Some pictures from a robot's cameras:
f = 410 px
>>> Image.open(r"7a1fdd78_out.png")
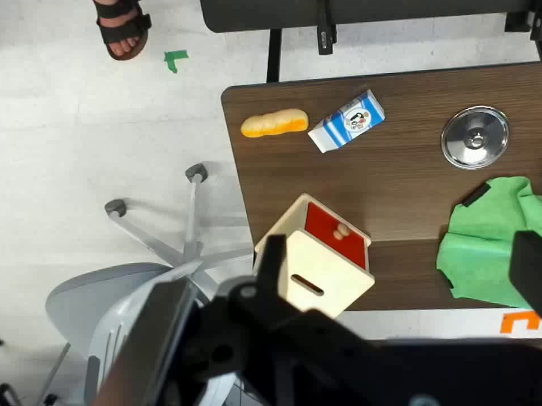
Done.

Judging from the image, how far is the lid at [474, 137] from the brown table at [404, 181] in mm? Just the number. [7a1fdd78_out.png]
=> 123
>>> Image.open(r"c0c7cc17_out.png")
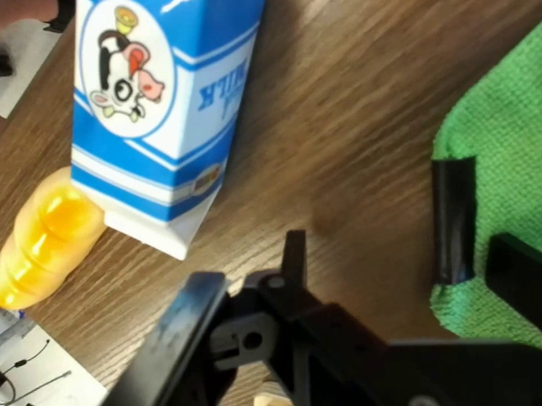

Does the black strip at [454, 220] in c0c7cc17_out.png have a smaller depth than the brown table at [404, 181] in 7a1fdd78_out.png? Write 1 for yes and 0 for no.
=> 1
